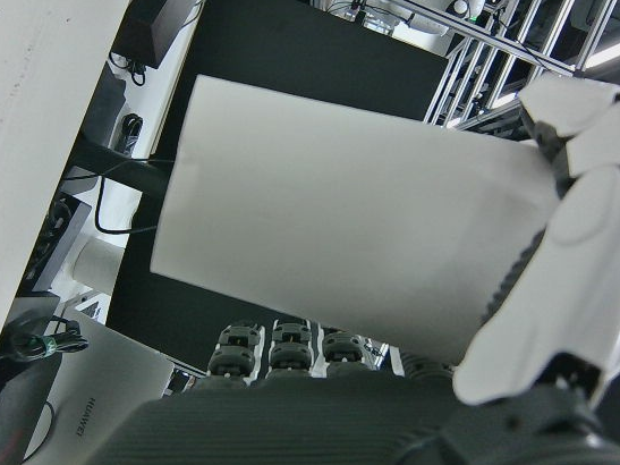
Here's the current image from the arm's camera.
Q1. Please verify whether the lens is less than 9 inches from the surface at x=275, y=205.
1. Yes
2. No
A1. 1.

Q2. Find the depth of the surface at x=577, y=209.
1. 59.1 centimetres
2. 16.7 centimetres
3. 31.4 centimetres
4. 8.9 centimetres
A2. 4.

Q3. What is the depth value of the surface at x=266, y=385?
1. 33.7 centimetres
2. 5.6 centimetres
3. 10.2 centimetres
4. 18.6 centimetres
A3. 3.

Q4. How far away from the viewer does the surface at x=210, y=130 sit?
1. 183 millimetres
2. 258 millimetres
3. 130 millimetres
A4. 3.

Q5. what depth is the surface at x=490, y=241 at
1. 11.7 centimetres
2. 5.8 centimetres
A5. 1.

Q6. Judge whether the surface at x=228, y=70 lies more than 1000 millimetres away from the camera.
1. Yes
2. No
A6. 2.

